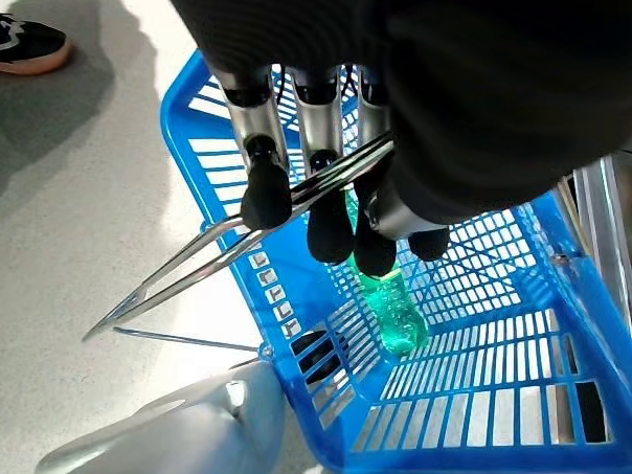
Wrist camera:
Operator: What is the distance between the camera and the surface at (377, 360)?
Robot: Close to 416 mm.
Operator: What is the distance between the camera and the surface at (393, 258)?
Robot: Close to 128 mm.
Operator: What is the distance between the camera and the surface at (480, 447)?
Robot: Close to 232 mm.
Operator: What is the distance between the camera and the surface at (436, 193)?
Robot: Close to 73 mm.
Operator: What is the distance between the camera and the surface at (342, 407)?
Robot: Close to 333 mm.
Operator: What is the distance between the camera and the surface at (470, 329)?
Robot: Close to 405 mm.
